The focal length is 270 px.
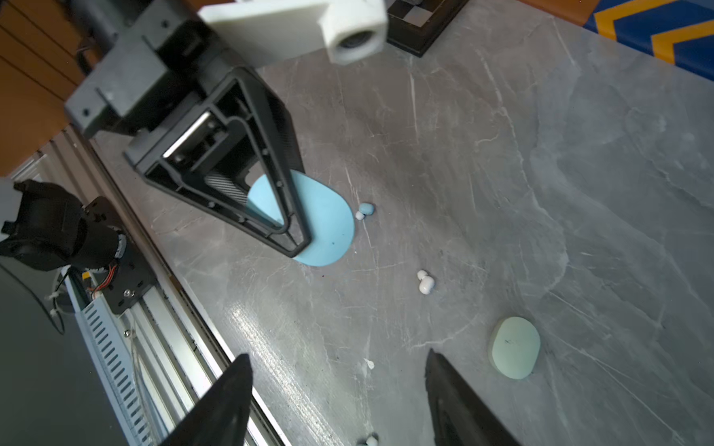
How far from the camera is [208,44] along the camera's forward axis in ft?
0.360

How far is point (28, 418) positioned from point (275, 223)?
520 mm

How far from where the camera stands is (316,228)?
139 mm

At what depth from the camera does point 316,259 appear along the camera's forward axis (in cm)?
14.0

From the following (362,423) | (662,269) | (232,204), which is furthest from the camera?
(662,269)

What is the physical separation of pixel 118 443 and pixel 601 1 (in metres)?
0.902

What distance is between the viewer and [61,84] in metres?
0.471

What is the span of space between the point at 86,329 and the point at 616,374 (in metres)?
0.669

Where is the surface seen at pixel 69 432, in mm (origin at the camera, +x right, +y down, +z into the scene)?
(-375, 255, 338)

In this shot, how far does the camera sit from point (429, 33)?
1.473ft

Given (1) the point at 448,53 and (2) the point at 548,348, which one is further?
(1) the point at 448,53

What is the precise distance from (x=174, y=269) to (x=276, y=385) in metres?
0.224

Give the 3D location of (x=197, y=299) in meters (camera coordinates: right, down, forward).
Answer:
(-0.228, 0.102, 0.377)

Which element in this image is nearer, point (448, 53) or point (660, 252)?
point (660, 252)

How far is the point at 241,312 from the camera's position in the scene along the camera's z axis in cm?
36.5

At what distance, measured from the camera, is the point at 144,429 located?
0.331 meters

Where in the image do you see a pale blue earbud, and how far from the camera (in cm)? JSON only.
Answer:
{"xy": [365, 209], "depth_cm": 38.0}

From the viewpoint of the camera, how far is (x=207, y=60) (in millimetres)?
108
